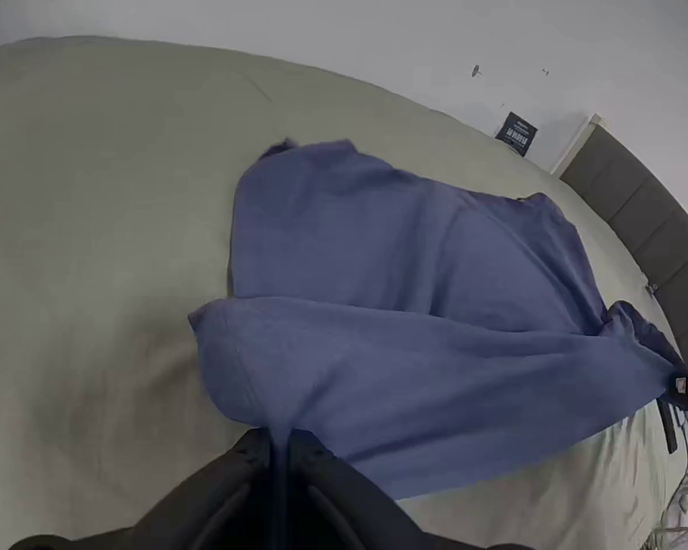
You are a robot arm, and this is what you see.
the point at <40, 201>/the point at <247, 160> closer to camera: point at <40, 201>
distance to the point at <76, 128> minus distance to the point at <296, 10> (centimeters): -44.0
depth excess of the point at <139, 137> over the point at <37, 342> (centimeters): 15.9
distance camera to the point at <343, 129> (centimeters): 48.9
